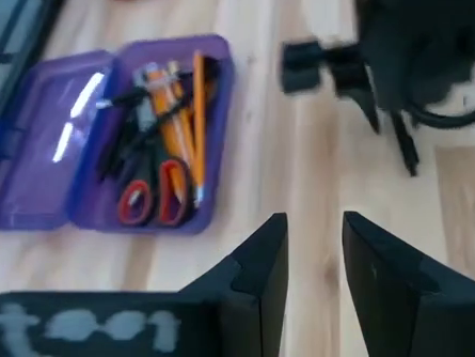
**If the photo were rotated a quarter turn counterclockwise, would the lid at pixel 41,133 end up nearer the bottom or top?
A. bottom
B. top**
A

**Is it false that the purple supply box at pixel 41,190 sits right of the photo's centre?
A. no
B. yes**
B

**To hold on to the lid with a single half-width crop, which side should I cut away, right or left?
A. right
B. left**
A

